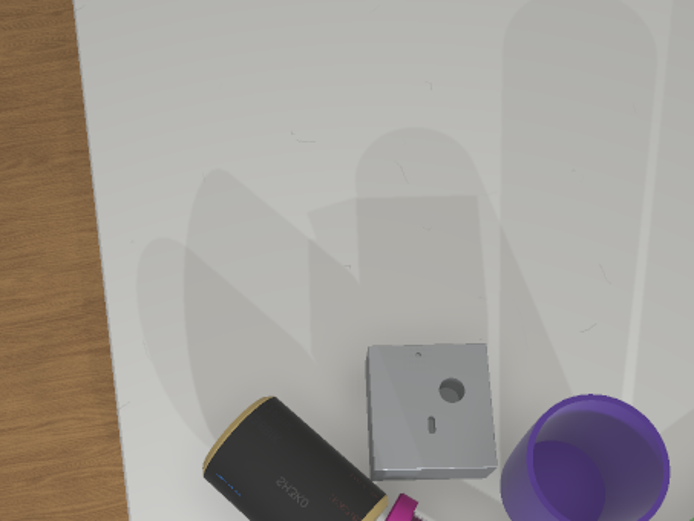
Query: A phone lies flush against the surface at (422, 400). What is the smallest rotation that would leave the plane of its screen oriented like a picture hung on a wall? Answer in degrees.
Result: 90
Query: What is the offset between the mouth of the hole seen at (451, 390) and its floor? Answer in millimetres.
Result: 28
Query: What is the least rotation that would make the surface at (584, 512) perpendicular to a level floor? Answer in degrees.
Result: 90
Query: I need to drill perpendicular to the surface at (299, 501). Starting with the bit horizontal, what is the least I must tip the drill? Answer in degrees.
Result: 76
